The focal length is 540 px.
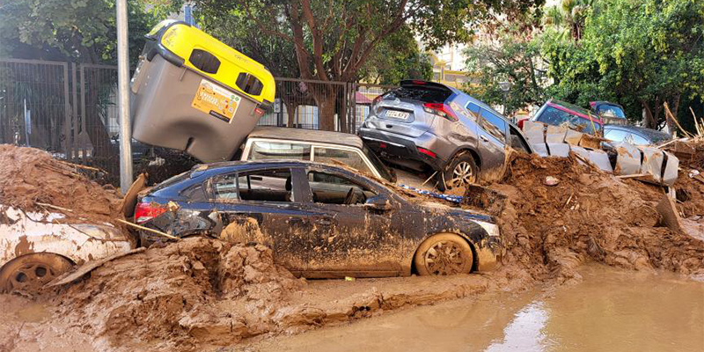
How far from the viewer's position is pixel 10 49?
43.1 ft

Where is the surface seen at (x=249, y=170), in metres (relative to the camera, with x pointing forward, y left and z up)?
(5.74, 1.09, 0.06)

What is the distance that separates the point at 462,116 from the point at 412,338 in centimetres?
552

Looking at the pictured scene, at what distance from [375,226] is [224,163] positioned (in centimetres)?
177

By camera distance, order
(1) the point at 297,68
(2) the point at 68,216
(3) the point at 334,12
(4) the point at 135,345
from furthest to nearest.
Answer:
(1) the point at 297,68
(3) the point at 334,12
(2) the point at 68,216
(4) the point at 135,345

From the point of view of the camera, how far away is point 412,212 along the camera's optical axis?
5.86 meters

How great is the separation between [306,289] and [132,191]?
89.3 inches

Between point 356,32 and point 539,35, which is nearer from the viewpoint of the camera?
point 356,32

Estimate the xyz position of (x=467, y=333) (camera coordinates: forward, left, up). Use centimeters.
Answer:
(471, -101, -138)

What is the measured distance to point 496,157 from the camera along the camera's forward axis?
9609 mm

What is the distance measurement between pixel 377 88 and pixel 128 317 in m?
10.0

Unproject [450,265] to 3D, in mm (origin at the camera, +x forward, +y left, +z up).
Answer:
(5992, -1089, -991)

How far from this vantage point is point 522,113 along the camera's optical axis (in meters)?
30.5

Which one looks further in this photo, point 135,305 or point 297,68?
point 297,68

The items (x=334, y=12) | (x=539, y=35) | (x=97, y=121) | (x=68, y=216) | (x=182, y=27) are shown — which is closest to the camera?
(x=68, y=216)

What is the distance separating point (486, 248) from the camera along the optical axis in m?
6.07

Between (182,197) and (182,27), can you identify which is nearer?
(182,197)

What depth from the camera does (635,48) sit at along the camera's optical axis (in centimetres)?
2119

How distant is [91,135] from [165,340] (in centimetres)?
699

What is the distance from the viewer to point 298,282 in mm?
5375

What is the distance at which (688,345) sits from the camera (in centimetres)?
453

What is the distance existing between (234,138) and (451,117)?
3.62 metres

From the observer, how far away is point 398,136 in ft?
30.2
